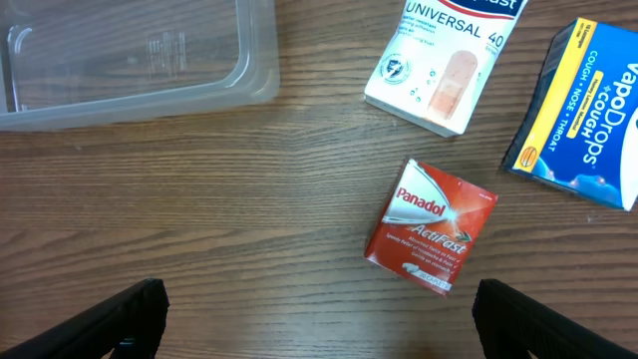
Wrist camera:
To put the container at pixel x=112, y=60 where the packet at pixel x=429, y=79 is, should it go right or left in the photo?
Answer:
right
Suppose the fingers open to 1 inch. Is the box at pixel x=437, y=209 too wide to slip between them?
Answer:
Yes
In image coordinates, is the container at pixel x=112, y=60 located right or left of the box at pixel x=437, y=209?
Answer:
left
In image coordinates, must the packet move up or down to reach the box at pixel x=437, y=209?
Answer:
down
